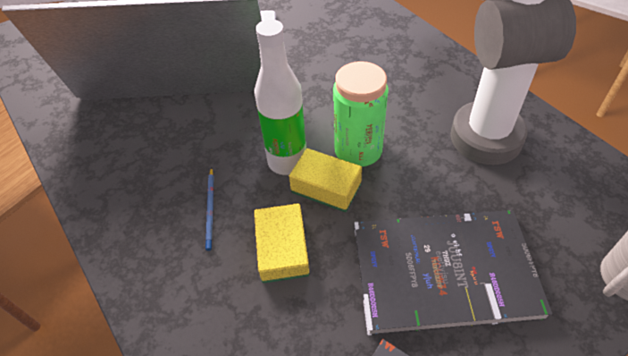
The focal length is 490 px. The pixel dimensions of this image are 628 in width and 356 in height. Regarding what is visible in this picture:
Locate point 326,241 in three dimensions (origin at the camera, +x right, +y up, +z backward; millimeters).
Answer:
(17, -85, -644)

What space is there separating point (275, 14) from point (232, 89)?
0.742 ft

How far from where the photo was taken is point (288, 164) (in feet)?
2.292

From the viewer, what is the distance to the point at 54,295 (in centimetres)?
160.2

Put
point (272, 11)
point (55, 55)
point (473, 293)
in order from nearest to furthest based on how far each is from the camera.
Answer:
point (473, 293)
point (55, 55)
point (272, 11)

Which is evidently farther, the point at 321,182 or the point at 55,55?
the point at 55,55

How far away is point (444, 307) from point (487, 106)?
28.1cm

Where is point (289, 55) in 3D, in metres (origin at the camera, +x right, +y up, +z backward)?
(-0.044, 0.225, -0.892)

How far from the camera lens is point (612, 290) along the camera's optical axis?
1.743 ft

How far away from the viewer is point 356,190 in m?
0.688

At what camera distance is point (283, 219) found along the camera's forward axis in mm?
631

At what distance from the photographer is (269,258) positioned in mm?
597

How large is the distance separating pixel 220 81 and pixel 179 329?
0.404 meters

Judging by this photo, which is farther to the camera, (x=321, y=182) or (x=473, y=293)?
(x=321, y=182)

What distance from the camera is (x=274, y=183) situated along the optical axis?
708 millimetres

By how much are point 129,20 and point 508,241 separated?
1.910 feet

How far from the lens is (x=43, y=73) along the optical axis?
0.886 metres
